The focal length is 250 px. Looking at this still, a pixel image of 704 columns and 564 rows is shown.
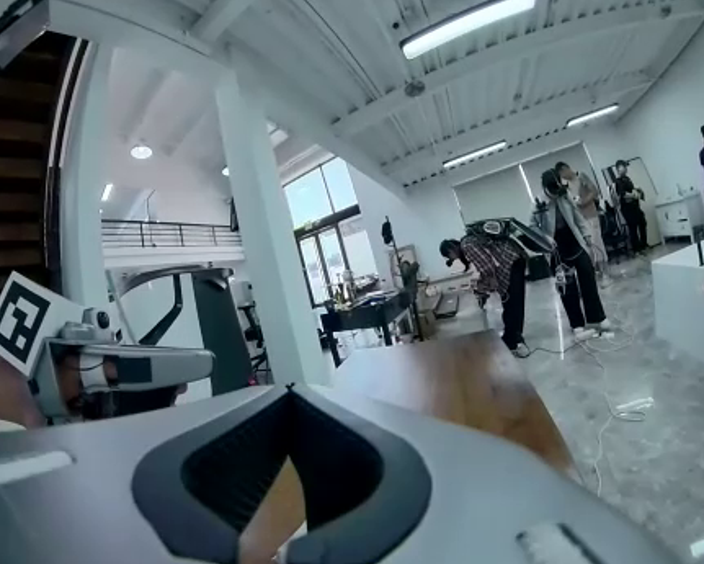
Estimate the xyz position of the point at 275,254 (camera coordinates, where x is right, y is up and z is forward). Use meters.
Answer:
(-0.393, 0.143, 1.224)

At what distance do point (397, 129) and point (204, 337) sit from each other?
364.7cm

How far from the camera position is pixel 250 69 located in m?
1.368

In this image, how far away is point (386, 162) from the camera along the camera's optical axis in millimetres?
4395

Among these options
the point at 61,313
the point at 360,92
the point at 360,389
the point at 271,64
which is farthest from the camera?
the point at 360,92

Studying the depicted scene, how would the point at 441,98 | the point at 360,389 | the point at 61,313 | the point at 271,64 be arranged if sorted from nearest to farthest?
the point at 61,313 → the point at 360,389 → the point at 271,64 → the point at 441,98

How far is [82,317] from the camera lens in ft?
0.463

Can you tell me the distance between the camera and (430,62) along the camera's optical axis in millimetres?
2024

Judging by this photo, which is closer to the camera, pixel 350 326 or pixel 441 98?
pixel 350 326

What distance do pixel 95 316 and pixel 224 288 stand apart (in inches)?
53.84

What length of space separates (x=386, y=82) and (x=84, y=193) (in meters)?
2.809

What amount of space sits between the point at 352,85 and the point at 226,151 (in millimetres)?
1678

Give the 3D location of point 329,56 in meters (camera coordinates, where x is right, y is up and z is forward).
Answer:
(-0.090, 1.943, 1.672)

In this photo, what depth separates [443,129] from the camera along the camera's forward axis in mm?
3561

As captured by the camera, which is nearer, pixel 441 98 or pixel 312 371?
pixel 312 371

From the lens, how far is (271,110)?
1.806 meters

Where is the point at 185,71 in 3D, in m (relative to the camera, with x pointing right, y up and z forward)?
(-1.011, 1.402, 1.043)

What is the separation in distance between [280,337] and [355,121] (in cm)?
254.0

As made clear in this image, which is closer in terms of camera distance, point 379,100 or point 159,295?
point 159,295

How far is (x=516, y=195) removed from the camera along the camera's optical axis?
4.785m

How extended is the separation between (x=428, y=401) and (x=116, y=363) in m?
0.627

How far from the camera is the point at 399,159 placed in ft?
14.163

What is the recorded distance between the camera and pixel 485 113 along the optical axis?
127.86 inches
